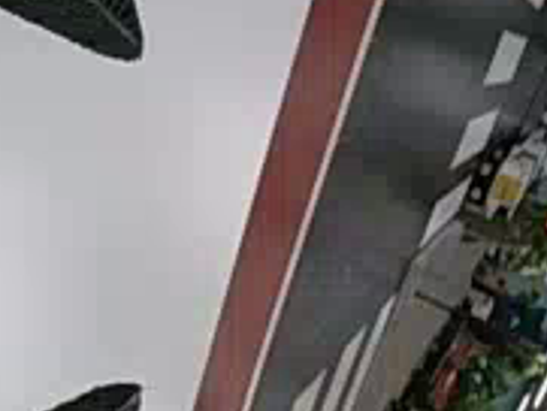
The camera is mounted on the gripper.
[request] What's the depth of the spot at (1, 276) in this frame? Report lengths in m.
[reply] About 0.378 m.
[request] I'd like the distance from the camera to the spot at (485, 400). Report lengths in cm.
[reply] Approximately 963.2 cm.
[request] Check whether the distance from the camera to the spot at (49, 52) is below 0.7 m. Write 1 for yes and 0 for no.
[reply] 1
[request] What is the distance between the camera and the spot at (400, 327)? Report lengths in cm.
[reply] It's 750.3 cm away.
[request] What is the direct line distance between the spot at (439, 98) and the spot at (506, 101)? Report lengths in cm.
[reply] Estimated: 372.1 cm.
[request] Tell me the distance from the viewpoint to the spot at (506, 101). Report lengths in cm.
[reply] I'd say 812.4 cm.
